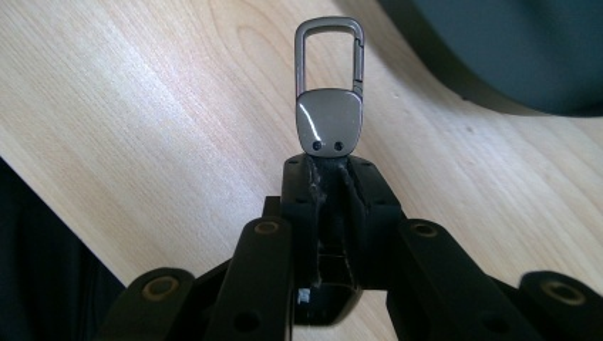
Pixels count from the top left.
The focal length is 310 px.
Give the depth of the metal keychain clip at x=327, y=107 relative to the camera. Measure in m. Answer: 0.08
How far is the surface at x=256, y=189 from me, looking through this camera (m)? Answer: 0.16
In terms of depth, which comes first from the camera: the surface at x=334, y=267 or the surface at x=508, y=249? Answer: surface at x=334, y=267
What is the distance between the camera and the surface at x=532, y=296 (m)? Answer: 0.05
